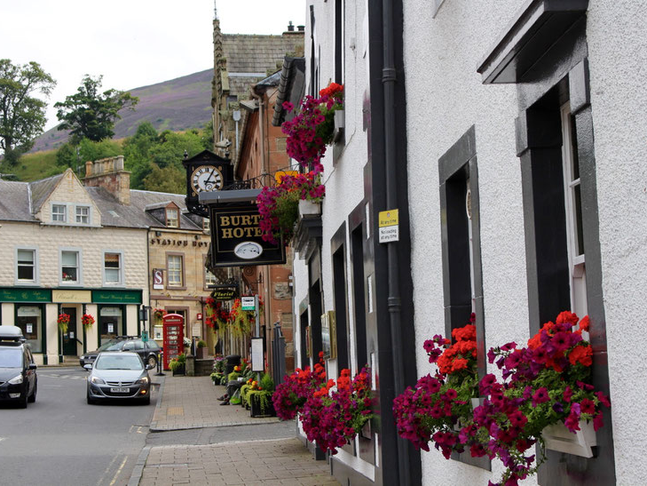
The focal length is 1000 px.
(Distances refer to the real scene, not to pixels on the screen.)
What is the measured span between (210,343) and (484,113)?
54755 millimetres

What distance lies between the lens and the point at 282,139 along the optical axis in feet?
84.2

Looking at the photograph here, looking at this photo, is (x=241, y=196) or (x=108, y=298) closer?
(x=241, y=196)

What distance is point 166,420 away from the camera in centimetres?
2304

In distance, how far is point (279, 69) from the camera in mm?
27439

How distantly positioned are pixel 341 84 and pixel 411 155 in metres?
3.83

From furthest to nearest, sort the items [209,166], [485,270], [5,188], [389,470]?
[5,188]
[209,166]
[389,470]
[485,270]

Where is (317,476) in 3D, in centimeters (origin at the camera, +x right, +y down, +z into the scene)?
(-8, 302, 1298)

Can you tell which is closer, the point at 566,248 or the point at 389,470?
the point at 566,248

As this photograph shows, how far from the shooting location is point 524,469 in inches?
187

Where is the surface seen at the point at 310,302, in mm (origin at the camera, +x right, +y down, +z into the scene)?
(-208, 930, 15680)

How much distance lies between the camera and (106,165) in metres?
61.0

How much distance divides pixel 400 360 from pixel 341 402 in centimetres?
183

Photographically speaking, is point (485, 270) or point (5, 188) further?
point (5, 188)

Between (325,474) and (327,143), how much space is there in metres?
4.35

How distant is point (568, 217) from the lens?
196 inches

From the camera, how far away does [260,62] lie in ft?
133

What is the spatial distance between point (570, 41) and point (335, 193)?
802cm

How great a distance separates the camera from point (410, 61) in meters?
8.33

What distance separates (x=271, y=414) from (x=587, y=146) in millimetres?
19497

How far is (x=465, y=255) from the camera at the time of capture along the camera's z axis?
692 centimetres

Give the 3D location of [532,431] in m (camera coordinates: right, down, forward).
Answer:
(0.91, 0.82, 4.35)

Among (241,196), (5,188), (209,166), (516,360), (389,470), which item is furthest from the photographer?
(5,188)
